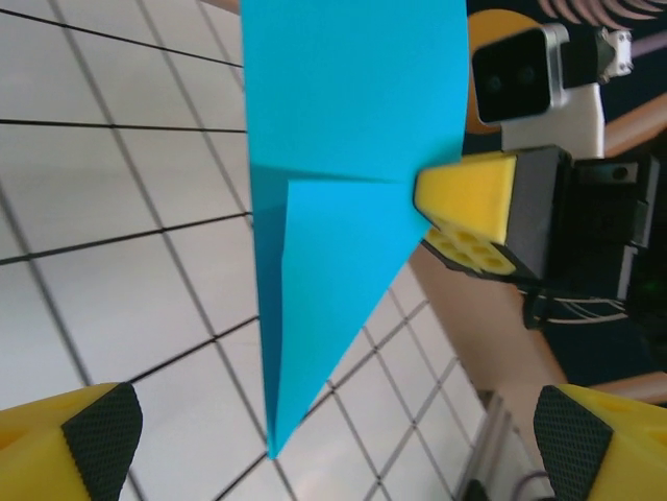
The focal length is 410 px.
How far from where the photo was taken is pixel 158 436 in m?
0.273

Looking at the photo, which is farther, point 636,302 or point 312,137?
point 636,302

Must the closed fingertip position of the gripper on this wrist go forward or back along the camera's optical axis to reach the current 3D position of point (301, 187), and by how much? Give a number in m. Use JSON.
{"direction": "forward", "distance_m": 0.045}

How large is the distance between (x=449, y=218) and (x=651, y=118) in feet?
1.840

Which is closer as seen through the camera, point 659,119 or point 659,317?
point 659,317

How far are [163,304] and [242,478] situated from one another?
0.143m

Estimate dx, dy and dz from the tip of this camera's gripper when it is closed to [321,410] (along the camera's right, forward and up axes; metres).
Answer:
(-0.011, 0.298, -0.116)

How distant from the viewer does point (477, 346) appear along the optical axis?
0.722 metres

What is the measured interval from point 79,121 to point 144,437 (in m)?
0.246

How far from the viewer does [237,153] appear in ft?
1.495

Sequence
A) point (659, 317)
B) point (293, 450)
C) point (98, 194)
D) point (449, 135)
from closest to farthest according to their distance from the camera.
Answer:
point (449, 135)
point (659, 317)
point (98, 194)
point (293, 450)

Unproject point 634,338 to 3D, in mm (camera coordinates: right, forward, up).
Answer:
(447, 602, -126)

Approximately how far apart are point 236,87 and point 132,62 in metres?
0.135

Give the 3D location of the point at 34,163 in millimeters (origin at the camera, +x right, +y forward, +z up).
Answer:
(-208, 286, 63)

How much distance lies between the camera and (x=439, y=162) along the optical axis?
0.170 m

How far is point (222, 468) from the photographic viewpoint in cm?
29.6

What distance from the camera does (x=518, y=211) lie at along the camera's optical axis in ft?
0.543

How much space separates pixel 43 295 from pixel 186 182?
0.538 feet

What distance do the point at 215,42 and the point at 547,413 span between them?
1.828 ft

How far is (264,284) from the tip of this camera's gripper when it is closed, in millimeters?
54

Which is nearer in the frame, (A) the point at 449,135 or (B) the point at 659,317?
(A) the point at 449,135

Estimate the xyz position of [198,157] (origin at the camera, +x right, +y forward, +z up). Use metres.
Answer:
(-0.132, 0.409, 0.095)

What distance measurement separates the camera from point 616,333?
613 mm

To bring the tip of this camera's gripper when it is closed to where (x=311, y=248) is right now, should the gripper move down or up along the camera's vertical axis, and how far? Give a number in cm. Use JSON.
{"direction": "up", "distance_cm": 3.6}

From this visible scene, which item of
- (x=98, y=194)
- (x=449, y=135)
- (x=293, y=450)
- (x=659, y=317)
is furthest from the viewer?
(x=293, y=450)

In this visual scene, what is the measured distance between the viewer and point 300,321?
14.2 centimetres

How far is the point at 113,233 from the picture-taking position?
0.309m
